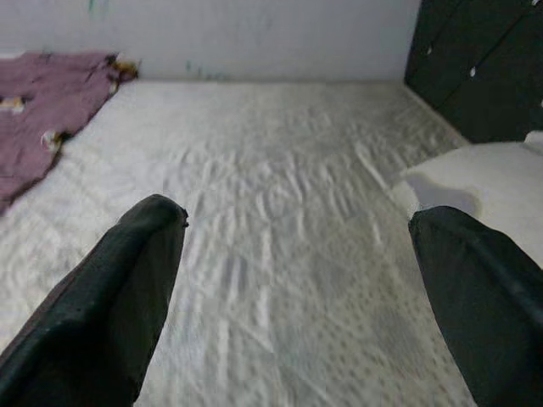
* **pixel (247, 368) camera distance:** 0.441 meters.
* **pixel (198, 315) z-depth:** 0.502 meters.
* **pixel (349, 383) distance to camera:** 0.429 meters.
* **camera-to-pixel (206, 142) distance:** 0.943 meters.
